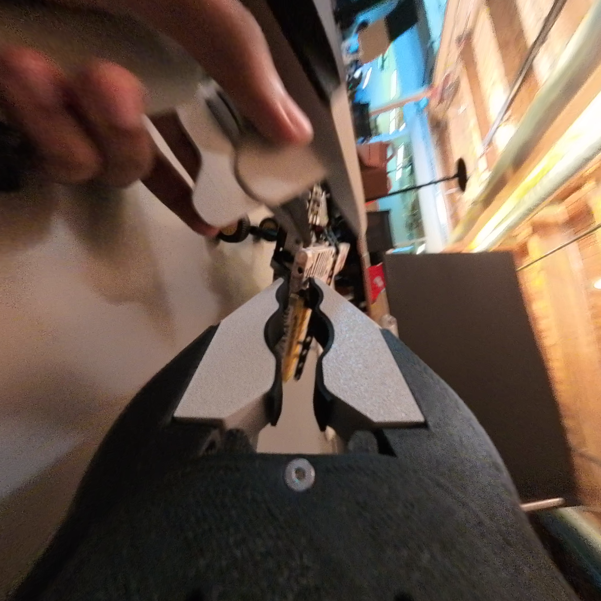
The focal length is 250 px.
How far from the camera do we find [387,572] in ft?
0.127

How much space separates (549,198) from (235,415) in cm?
417.3

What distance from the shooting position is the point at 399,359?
0.265ft

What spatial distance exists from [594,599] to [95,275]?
21.166ft

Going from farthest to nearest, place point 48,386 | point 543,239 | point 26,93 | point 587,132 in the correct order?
point 543,239
point 587,132
point 48,386
point 26,93

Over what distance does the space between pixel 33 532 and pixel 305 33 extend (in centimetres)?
19.7

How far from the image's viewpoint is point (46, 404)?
9.9 centimetres

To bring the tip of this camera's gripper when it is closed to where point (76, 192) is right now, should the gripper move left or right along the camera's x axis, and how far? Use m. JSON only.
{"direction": "left", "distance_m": 0.106}

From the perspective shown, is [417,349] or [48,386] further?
[417,349]

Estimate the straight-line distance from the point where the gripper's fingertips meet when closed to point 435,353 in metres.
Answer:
0.405

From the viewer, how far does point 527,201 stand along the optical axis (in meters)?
3.089

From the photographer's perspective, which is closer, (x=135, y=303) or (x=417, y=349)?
(x=135, y=303)

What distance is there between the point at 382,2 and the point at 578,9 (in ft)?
11.824

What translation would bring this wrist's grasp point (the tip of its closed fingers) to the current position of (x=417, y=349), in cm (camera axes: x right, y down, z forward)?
(21.0, 10.2, 30.1)

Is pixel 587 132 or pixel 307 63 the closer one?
pixel 307 63

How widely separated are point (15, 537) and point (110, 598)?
9.4cm

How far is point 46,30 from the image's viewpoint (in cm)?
6.9

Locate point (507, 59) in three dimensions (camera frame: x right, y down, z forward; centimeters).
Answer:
(336.6, -391.0, 409.3)

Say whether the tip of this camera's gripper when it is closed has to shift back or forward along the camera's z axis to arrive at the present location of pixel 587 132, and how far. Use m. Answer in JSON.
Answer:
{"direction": "forward", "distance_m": 2.003}

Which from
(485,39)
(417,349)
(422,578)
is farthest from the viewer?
(485,39)

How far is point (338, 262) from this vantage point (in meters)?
0.185

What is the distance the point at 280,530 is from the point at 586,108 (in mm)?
4077

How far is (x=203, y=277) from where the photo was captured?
7.81 inches

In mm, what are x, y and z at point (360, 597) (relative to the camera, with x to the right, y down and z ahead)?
(9, 43, 37)

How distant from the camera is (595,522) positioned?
3.246 meters

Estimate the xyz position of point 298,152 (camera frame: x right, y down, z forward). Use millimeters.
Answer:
(-1, -60, 102)

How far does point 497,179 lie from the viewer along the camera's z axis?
3.546m
